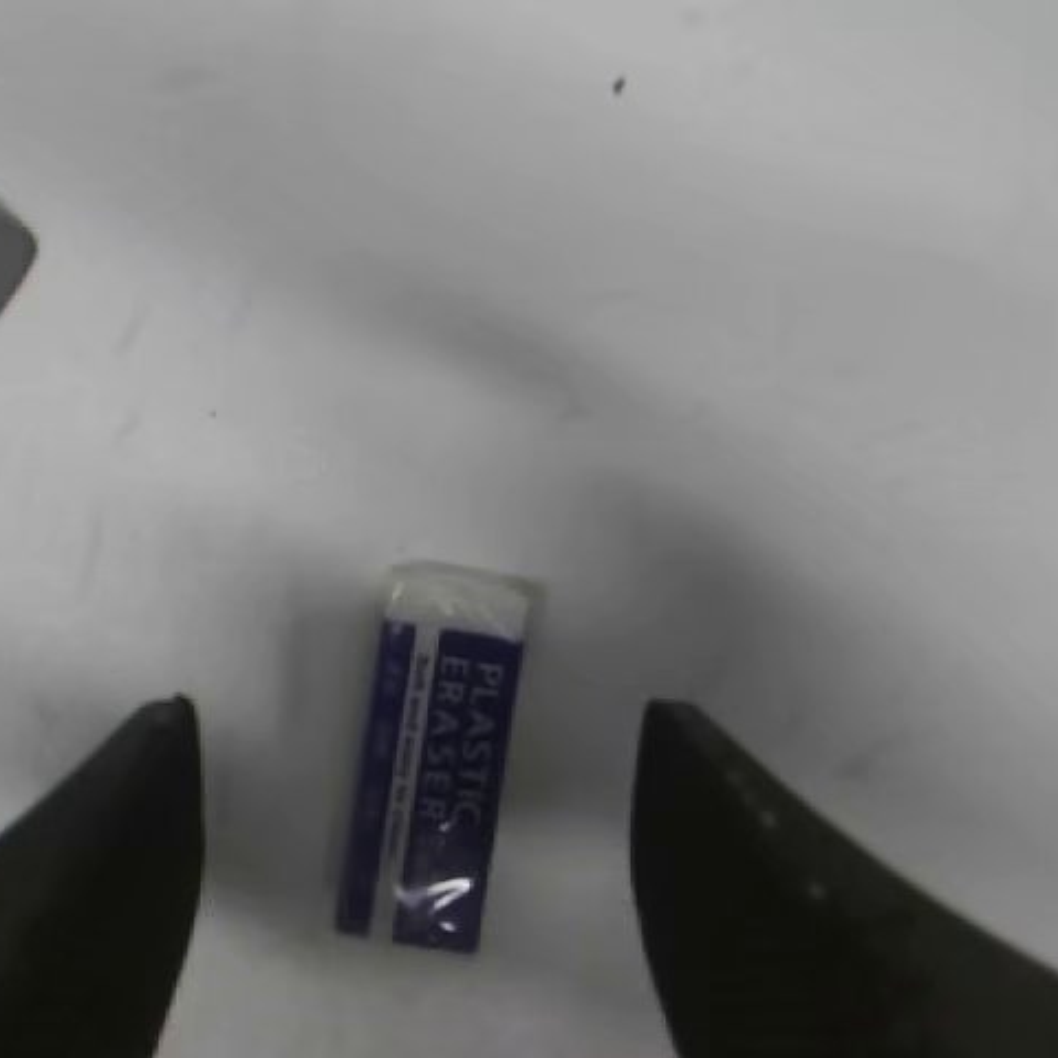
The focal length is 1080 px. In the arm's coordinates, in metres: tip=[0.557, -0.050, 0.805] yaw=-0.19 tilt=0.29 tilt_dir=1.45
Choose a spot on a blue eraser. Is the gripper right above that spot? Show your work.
Blue eraser: at (437, 757)
Spot straight below the gripper: (418, 744)
Offset right in the picture ≈ 0.002 m
Offset up in the picture ≈ -0.002 m
Picture right, in the arm's axes = (cos(yaw), sin(yaw)) = (cos(-0.19), sin(-0.19)) = (0.982, -0.189)
Picture up, in the arm's axes = (-sin(yaw), cos(yaw)) = (0.189, 0.982)
Move = offset right · picture right + offset up · picture up = 0.002 · (0.982, -0.189) + (-0.002) · (0.189, 0.982) = (0.002, -0.002) m
Target = tip + move = (0.557, -0.050) + (0.002, -0.002) = (0.559, -0.052) m
Length of the move = √(0.002² + (-0.002)²) = 0.003 m
Lined up (within 0.02 m)? 0.003 < 0.02, so yes
